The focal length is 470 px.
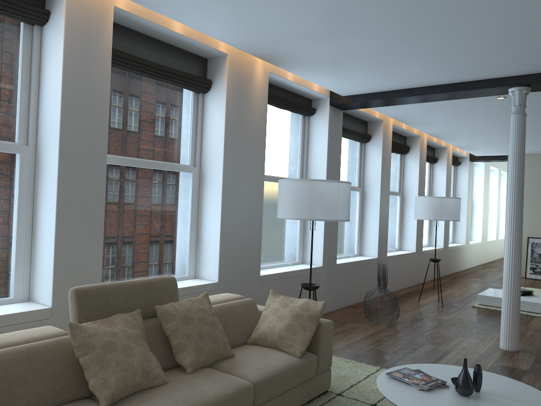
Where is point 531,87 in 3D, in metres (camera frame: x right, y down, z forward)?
(2.86, -1.27, 5.14)

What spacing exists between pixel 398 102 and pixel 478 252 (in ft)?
29.8

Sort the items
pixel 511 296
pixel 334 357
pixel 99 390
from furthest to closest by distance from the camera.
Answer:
pixel 511 296 > pixel 334 357 > pixel 99 390

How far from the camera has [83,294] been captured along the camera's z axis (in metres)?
2.77

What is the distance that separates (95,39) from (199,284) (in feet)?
7.79

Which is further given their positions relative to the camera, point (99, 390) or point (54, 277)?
point (54, 277)

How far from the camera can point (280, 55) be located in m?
4.73

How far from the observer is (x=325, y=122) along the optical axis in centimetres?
649

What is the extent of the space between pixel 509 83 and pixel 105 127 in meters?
4.22

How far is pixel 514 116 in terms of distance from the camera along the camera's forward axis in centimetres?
519

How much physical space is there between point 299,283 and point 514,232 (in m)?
2.56

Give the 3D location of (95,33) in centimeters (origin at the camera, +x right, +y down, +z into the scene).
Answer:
(-134, -130, 358)

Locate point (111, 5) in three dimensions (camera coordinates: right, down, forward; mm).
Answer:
(-1250, -1558, 3689)

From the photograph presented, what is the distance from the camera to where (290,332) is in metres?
3.50

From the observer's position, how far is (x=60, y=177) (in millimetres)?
3397

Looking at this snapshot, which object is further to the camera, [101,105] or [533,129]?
[533,129]

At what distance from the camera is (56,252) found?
133 inches

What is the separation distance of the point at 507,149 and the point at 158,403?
415 inches

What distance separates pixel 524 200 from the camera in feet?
37.3

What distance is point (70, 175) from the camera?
3457 mm

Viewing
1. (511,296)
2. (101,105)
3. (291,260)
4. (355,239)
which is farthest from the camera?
(355,239)

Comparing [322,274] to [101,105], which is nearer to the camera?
[101,105]

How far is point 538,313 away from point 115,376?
22.2ft
